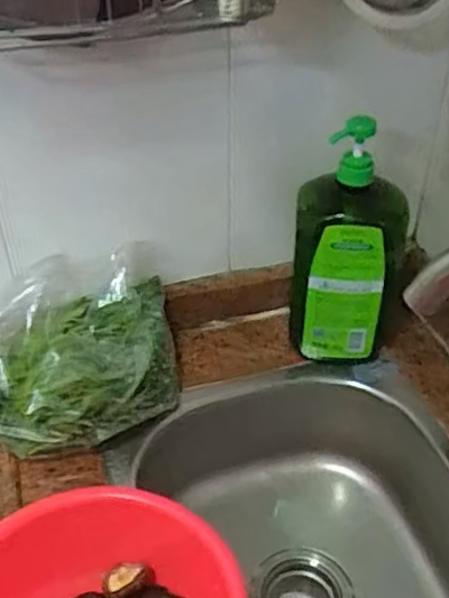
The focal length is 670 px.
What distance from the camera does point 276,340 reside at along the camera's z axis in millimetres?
849

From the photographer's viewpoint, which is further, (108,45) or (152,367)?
(152,367)

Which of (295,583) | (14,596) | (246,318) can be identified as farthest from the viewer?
(246,318)

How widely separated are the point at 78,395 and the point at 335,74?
1.388ft

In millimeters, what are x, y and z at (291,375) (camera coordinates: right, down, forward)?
(78, 90, 792)

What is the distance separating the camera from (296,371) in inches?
31.33

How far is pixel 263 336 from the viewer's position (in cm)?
84.8

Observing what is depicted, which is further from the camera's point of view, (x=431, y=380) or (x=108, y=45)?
(x=431, y=380)

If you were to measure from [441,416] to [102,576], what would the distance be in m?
0.388

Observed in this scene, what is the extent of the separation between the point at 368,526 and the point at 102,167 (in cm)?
51.7

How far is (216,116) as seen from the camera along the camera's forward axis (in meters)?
0.720

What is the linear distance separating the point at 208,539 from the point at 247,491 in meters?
0.292

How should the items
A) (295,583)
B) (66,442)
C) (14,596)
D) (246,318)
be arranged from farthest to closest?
(246,318), (295,583), (66,442), (14,596)

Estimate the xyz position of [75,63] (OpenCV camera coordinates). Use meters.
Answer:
(-0.132, -0.209, 0.599)

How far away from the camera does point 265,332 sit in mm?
851

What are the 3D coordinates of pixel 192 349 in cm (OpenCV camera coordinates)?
(-3.9, 6.2, 82.5)

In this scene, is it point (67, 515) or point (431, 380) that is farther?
point (431, 380)

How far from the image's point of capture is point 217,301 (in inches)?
32.58

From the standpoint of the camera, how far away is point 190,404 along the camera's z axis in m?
0.764

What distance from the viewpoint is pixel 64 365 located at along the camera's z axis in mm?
677

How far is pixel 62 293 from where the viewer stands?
2.227 feet

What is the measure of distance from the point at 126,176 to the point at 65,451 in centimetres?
30.2

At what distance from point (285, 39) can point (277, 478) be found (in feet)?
1.661
